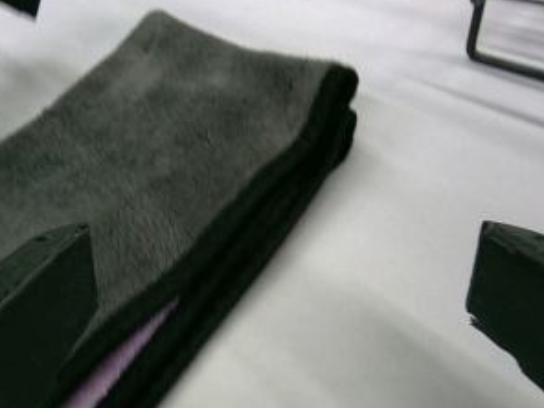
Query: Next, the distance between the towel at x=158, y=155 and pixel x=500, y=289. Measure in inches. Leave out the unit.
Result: 5.3
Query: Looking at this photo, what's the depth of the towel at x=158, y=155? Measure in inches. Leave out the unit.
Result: 6.7
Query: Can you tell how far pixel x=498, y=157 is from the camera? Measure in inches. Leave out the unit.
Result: 6.6
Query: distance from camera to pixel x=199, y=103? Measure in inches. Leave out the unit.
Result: 7.3
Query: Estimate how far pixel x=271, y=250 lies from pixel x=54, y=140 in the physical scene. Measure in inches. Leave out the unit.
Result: 4.9
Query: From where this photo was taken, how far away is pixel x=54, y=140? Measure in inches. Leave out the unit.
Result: 7.5
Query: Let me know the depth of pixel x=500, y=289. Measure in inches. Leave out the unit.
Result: 3.3
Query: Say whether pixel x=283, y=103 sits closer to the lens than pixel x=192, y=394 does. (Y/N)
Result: N.
